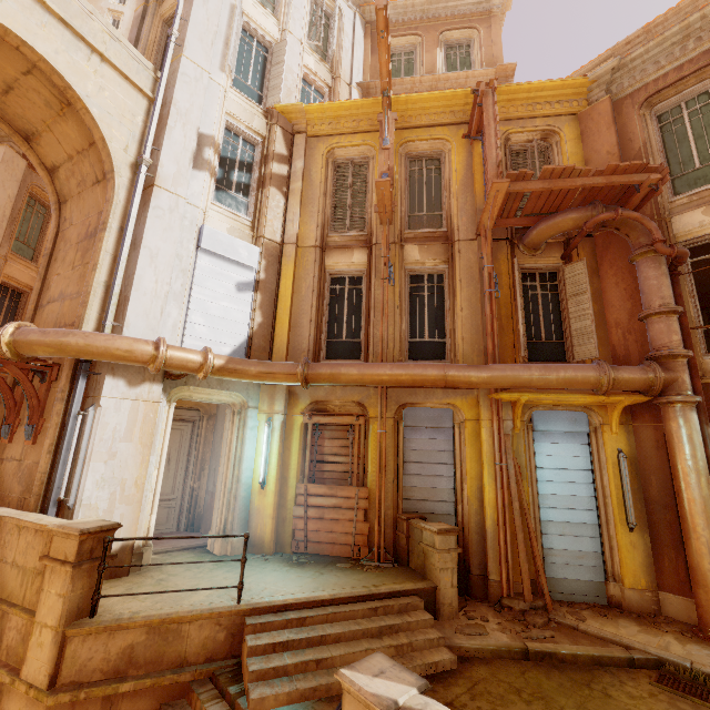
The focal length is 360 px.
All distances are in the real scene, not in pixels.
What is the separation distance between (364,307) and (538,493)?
6.10 meters

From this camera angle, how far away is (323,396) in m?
8.94

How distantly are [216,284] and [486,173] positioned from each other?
7576 millimetres

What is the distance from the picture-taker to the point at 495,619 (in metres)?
6.55

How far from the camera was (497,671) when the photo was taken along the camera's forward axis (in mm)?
5203

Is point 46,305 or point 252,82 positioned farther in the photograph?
point 252,82

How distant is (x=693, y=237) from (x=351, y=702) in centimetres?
990

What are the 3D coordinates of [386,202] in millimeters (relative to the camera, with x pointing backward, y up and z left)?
(-9078, 3901, -809)

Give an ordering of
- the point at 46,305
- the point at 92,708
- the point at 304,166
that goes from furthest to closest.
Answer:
the point at 304,166 → the point at 46,305 → the point at 92,708

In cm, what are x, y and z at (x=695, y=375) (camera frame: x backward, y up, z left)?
(-711, -41, -681)

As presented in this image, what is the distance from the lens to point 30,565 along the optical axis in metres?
5.23

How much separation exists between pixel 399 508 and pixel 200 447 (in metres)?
5.81

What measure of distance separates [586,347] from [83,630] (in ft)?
34.5

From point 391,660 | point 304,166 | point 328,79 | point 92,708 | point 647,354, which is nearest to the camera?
point 391,660

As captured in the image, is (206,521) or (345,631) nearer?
(345,631)

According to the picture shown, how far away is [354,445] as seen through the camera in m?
8.70

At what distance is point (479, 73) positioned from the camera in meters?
13.0

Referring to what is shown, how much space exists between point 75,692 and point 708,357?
1200 cm

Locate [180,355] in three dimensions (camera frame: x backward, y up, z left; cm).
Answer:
(-710, -1, 349)

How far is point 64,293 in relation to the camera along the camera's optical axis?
777 cm

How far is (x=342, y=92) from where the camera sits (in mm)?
13109

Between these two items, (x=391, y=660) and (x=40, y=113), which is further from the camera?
(x=40, y=113)

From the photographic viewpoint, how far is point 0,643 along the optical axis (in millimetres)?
5031
